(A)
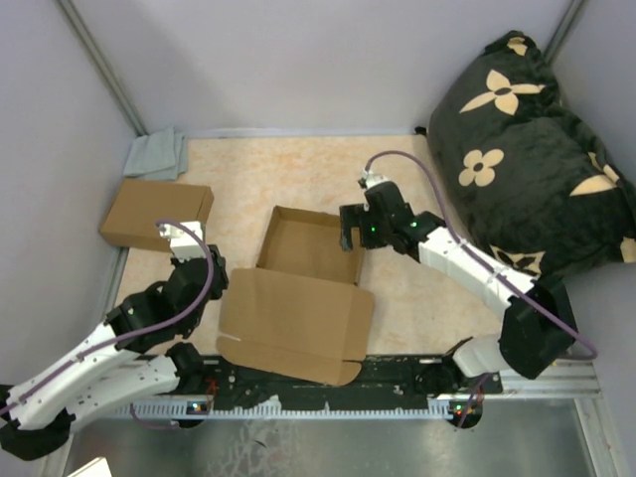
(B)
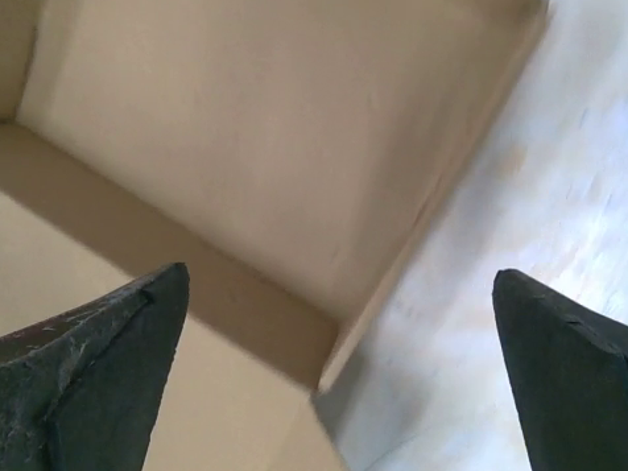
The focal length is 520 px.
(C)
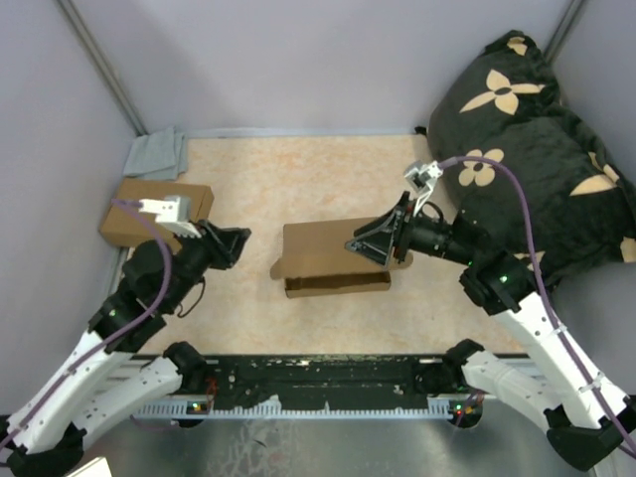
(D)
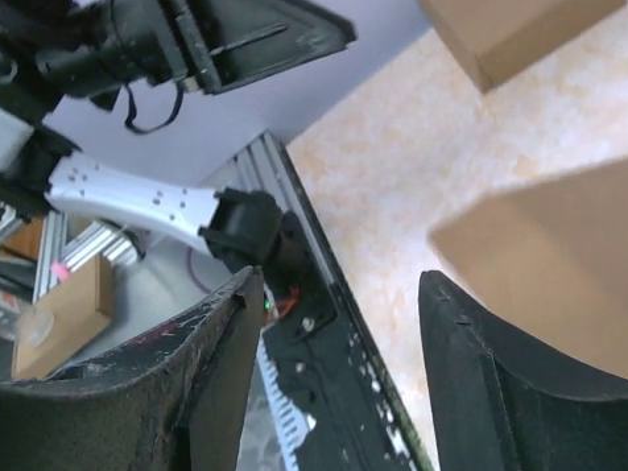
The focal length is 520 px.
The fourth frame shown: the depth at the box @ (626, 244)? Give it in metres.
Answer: ~0.322 m
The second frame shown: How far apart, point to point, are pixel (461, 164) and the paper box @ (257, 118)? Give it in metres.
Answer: ~0.110 m
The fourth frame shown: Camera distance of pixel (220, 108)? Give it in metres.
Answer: ~0.840 m
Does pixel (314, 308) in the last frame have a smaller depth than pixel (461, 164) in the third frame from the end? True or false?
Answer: false
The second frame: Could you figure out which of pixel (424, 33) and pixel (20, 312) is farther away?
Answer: pixel (20, 312)
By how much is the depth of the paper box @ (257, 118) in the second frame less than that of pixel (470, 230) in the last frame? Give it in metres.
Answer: 0.075 m
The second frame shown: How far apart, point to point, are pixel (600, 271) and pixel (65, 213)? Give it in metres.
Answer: ~0.271 m
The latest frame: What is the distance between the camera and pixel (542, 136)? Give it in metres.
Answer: ~0.554 m
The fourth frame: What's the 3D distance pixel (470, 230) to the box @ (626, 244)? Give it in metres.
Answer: ~0.100 m
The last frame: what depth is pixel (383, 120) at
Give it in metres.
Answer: ~0.729 m
